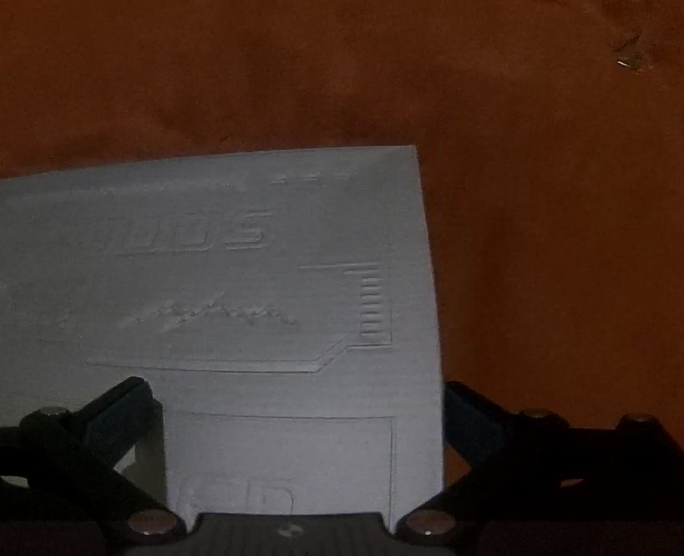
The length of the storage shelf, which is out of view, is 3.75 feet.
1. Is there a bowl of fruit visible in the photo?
No, there is no bowl of fruit visible in the photo.
2. depth of pixel (x=474, y=91)
In centimeters, please.
30.4
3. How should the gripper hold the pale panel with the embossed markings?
It should grip the panel gently and evenly so that the raised surface is not crushed or bent.
4. what depth is the orange cloth located at (x=360, y=35) at
In centimeters, please.
32.6
5. Is it pixel (x=573, y=18) or pixel (x=481, y=180) that's closer to the camera?
pixel (x=481, y=180)
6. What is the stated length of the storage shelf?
3.75 feet
7. Which would the camera see as farther away: pixel (x=459, y=130) or pixel (x=122, y=9)?
pixel (x=122, y=9)
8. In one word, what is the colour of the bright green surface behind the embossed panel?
Orange
